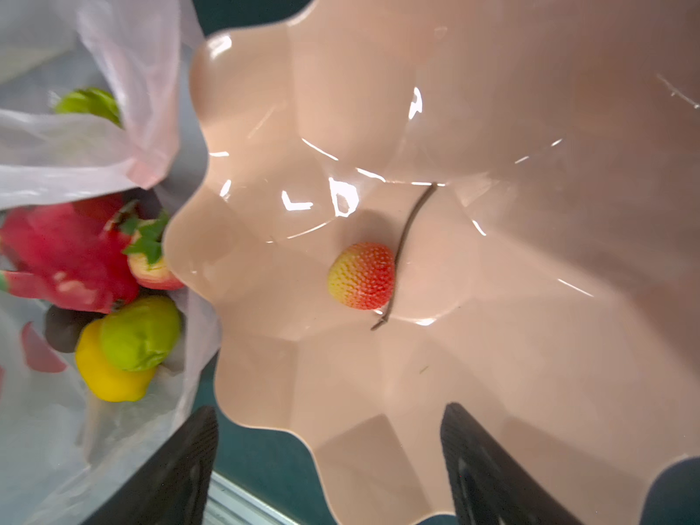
From the camera's perspective on the wrist, up or down to point at the twig at (400,247)? -> Up.
Exercise: find the lateral displacement from the fingertips to the twig at (400,247). -> Right: 1.9 in.
From the fingertips, how far forward (along the gripper axis) is the twig at (400,247)? -> Approx. 3.8 in.
